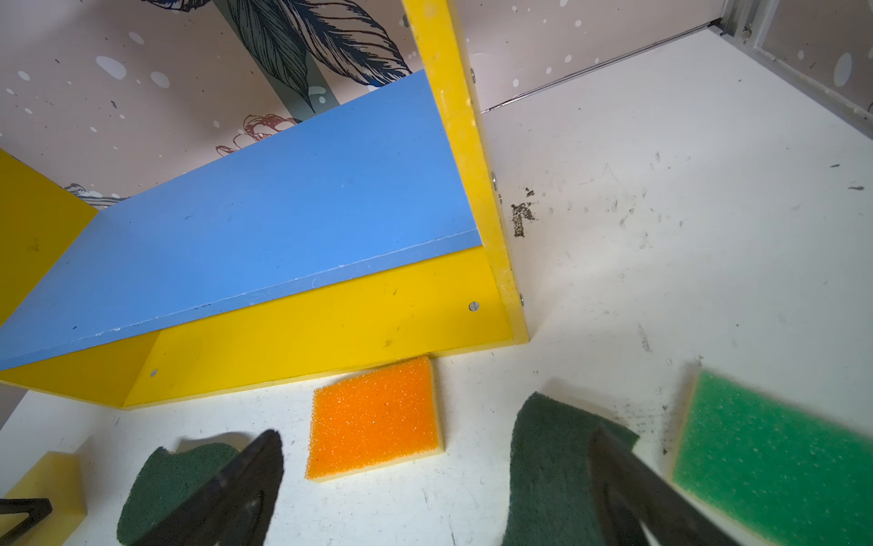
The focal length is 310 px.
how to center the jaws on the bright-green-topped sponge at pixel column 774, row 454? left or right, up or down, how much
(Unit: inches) right: 7 in, down: 3 in
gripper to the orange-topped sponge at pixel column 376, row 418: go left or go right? left
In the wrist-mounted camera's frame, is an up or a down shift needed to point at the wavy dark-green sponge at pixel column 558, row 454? down
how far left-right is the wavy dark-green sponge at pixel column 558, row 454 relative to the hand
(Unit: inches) right: 3 in
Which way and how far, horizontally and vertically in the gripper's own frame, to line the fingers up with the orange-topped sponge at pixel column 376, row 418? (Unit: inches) left: 2 in, down: 5 in
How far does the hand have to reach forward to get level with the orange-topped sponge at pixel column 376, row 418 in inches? roughly 4 in
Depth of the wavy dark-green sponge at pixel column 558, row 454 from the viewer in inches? roughly 8 in
